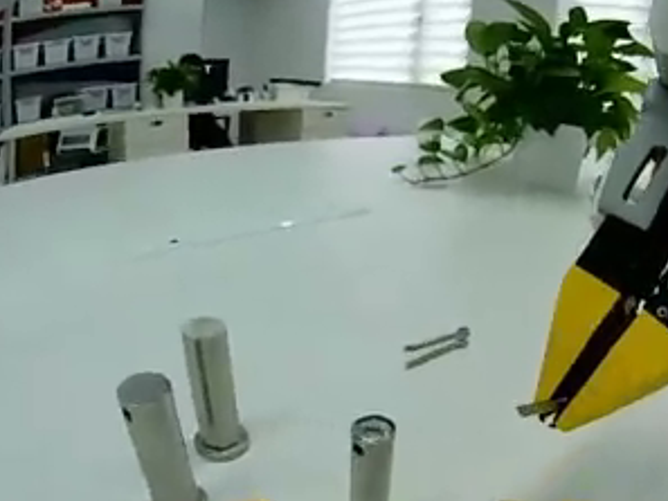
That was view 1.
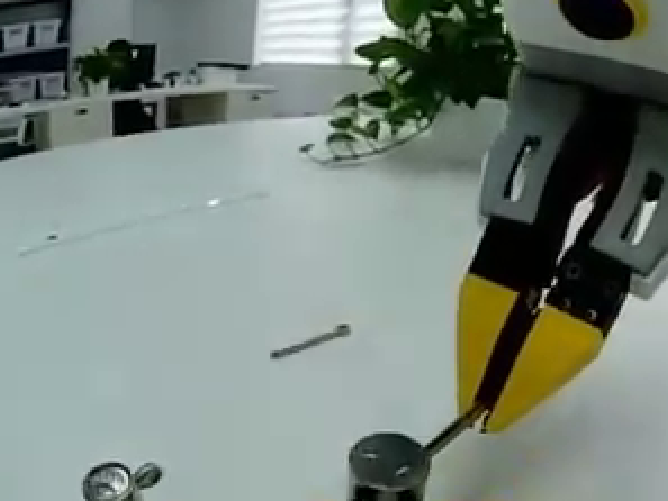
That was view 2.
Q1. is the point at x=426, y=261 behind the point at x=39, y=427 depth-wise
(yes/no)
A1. Yes.

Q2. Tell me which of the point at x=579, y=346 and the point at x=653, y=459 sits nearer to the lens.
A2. point at x=579, y=346

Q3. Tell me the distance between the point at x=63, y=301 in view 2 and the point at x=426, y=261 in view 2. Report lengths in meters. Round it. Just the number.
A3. 0.28

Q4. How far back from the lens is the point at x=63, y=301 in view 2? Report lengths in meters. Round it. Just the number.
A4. 0.29

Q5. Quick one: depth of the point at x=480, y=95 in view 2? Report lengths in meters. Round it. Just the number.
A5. 0.71

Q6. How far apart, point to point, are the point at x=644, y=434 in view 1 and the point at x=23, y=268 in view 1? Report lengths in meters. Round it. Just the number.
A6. 0.53

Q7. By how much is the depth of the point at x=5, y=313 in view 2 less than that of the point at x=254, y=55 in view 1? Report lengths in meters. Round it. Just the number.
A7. 5.24

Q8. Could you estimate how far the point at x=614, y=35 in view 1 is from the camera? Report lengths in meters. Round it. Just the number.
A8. 0.67

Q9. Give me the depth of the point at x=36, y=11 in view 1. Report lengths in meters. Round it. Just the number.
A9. 3.92

